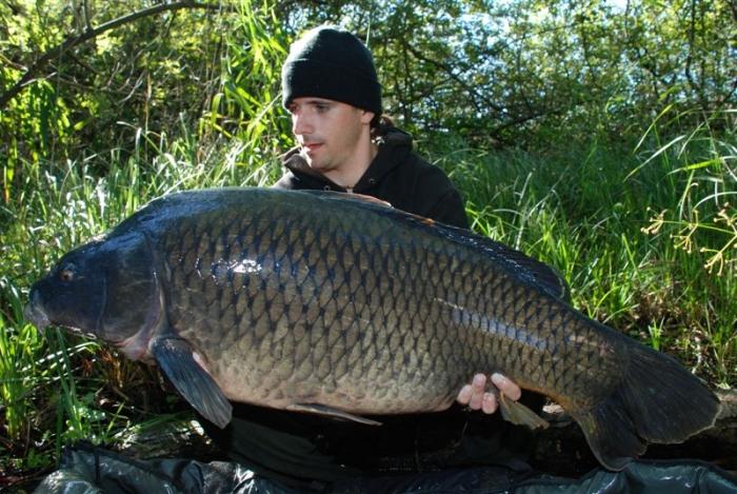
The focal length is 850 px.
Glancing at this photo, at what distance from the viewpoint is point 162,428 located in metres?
2.62

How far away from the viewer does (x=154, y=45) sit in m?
6.38

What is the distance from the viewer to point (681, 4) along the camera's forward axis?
744cm

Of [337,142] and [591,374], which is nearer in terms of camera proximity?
[591,374]

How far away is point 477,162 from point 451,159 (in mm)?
174

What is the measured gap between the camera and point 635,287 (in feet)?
10.3

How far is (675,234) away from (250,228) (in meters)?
2.16

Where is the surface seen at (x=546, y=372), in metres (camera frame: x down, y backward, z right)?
(0.26, -1.76, 0.37)

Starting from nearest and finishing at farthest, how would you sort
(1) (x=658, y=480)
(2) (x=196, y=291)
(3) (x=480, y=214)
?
(2) (x=196, y=291) → (1) (x=658, y=480) → (3) (x=480, y=214)

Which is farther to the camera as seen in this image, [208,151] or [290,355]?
[208,151]

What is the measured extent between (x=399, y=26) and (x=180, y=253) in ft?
23.5

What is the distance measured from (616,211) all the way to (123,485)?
2443 millimetres

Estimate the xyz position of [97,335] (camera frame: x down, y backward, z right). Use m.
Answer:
(0.18, -1.72, -0.55)

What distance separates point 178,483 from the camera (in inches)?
85.7

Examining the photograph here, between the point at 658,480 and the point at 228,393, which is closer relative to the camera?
the point at 228,393

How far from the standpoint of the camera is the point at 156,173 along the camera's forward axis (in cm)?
360

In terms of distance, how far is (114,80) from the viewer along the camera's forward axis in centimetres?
636

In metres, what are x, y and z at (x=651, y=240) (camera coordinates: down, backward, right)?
(-0.03, -3.36, 1.12)

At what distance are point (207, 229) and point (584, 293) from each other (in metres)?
1.85

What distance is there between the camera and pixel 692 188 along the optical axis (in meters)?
3.64

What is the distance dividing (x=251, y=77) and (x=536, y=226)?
1.38 m

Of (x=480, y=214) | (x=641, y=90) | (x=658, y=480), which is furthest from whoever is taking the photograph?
(x=641, y=90)

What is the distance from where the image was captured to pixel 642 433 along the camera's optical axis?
180 cm
